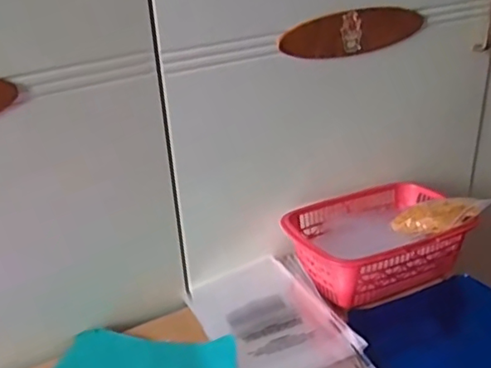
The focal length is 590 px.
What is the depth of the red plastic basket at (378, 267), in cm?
71.3
